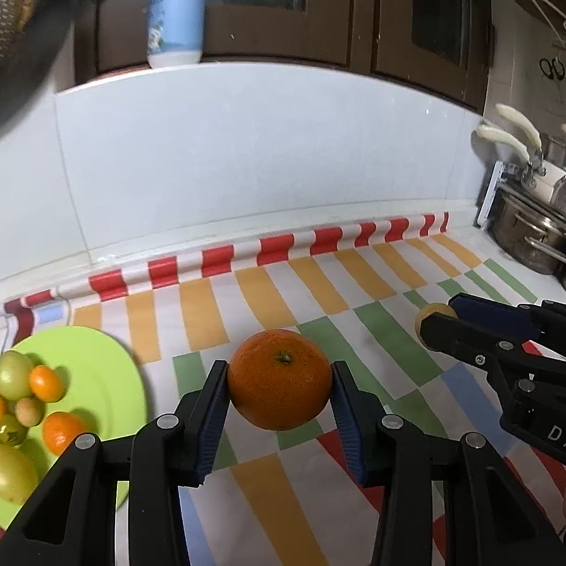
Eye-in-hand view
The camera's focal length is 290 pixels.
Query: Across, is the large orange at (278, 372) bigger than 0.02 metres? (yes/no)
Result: yes
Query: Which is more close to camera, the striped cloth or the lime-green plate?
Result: the striped cloth
